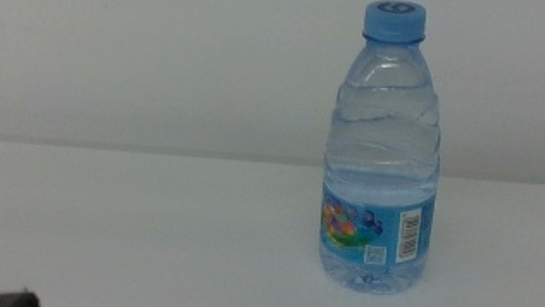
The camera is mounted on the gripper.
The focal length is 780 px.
The spot at pixel [530, 40] sits 627 millimetres from the camera.
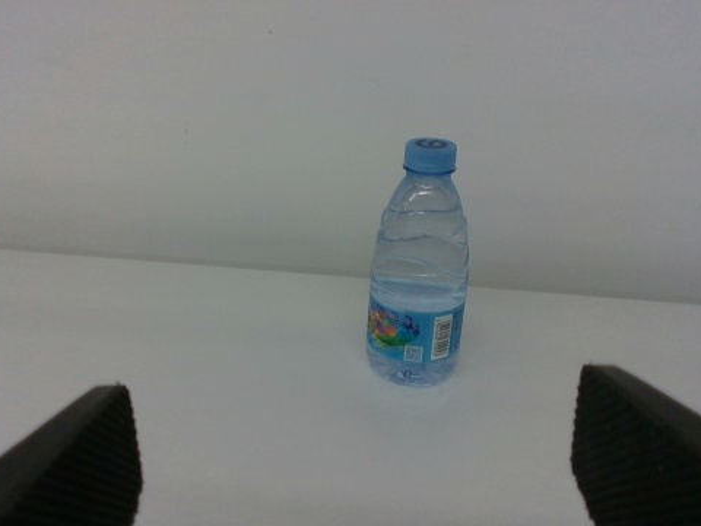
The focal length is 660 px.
The spot at pixel [120, 402] sits 111 millimetres from the camera.
